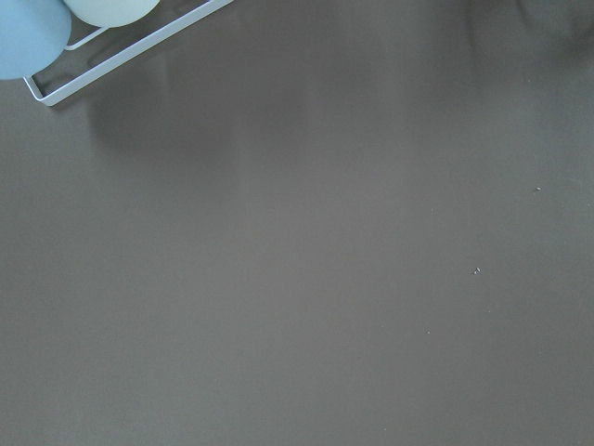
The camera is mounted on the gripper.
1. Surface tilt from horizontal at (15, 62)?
79 degrees
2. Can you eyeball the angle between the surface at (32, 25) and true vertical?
12 degrees
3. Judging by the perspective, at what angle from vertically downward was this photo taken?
3 degrees
